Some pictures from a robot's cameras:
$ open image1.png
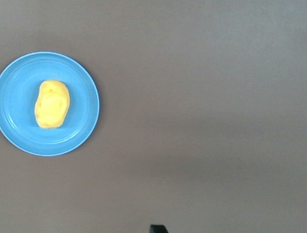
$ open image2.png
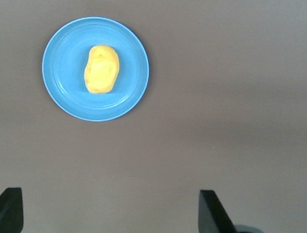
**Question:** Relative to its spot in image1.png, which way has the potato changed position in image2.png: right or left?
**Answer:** right

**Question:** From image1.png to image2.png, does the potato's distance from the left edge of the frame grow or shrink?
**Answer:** grow

